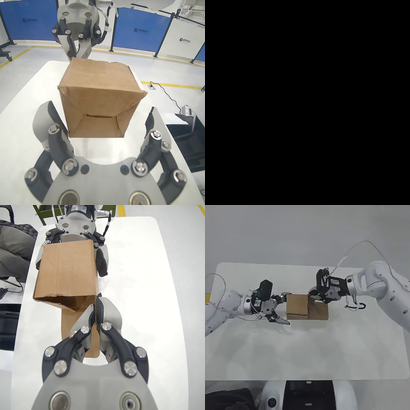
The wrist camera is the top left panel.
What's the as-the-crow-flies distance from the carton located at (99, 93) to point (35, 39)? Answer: 3.61 m.
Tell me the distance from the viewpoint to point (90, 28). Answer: 0.15 m.
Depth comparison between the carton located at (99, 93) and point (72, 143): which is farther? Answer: Point (72, 143).
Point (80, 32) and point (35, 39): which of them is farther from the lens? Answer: Point (35, 39).
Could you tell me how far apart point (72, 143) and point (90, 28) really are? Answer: 0.27 m.
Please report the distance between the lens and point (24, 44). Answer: 2.63 m.
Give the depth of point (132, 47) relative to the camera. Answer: 2.83 m.
